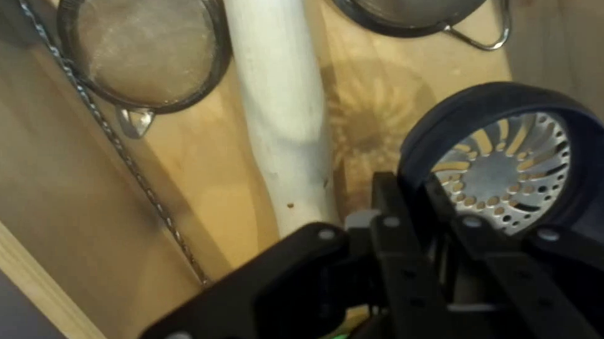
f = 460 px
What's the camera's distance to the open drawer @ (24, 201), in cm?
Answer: ~17.1cm
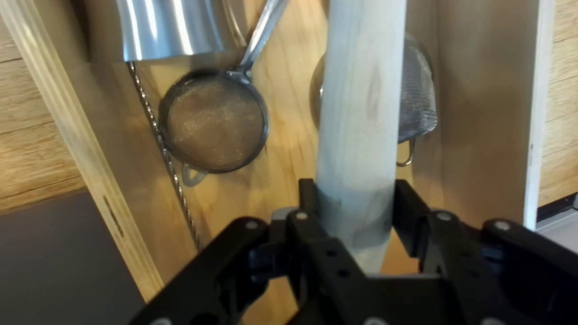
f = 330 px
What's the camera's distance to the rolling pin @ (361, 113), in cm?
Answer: ~14.1cm
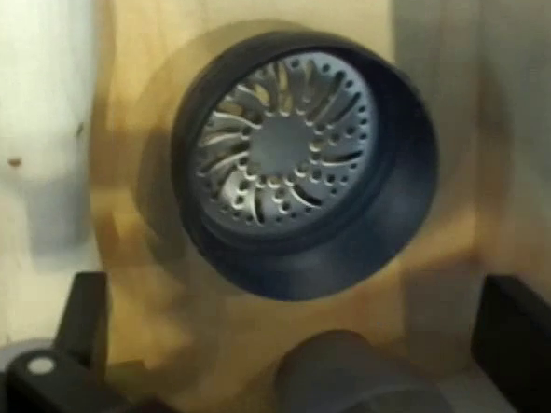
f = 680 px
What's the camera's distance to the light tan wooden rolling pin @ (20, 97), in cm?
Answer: ~16.3cm
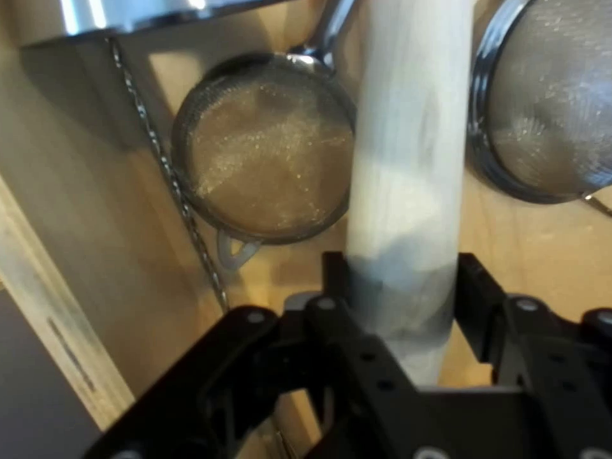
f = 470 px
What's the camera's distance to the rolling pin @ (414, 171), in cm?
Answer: ~14.0cm
